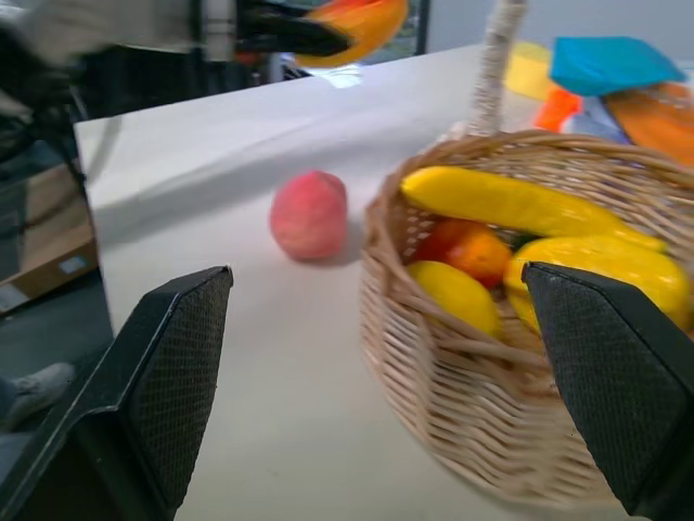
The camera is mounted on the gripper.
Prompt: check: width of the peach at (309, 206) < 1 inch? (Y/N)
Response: N

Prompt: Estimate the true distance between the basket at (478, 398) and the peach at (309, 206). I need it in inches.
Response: 7.6 inches

